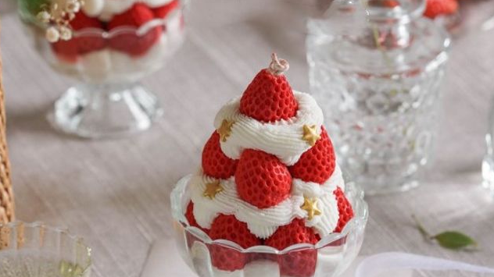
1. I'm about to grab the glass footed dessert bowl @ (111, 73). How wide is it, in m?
~0.101 m.
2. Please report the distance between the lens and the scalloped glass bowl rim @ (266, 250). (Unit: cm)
~64.9 cm.
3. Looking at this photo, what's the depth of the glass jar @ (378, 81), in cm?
~82.7 cm.
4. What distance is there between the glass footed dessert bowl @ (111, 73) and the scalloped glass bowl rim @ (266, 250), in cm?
~23.6 cm.
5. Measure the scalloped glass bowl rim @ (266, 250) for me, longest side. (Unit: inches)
~3.4 in.
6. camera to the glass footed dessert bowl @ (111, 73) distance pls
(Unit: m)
~0.858 m.
